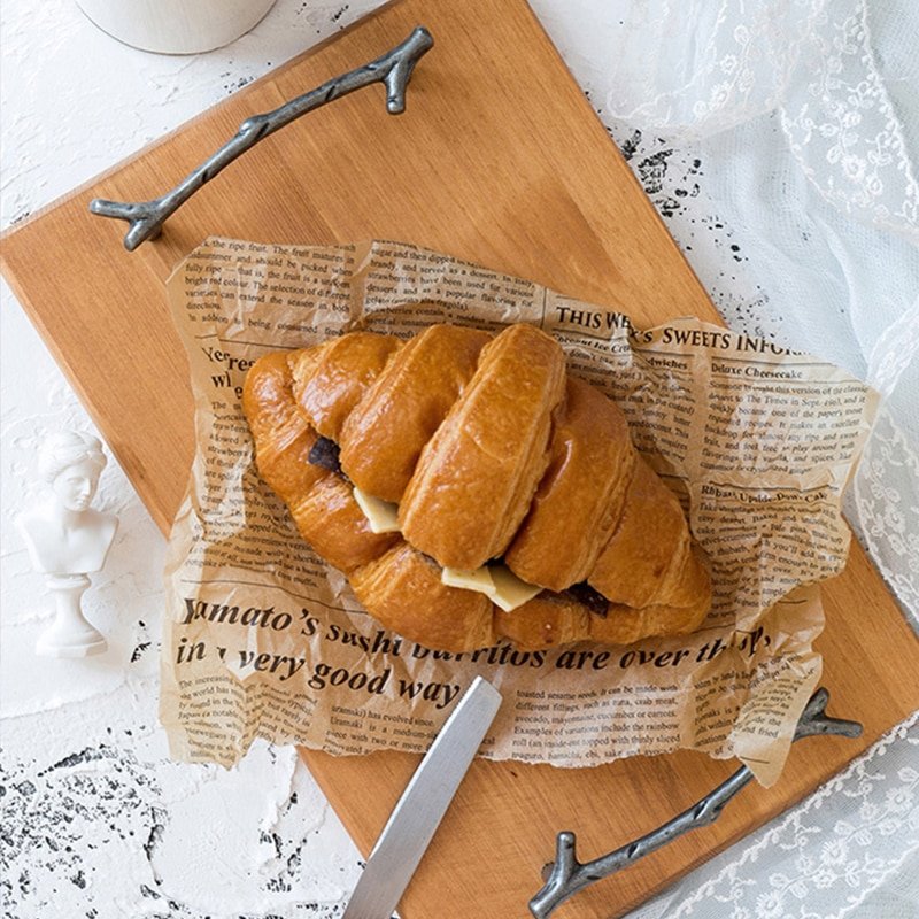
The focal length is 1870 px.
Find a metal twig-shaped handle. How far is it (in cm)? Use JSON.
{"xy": [265, 126], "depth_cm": 57.1}
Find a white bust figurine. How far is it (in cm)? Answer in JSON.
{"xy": [69, 539], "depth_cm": 62.4}
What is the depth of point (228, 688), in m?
0.59
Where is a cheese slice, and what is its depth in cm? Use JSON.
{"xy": [493, 585], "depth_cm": 56.3}
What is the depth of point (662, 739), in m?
0.60
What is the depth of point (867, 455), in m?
0.61
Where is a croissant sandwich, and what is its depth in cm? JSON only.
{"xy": [473, 491], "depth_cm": 54.2}
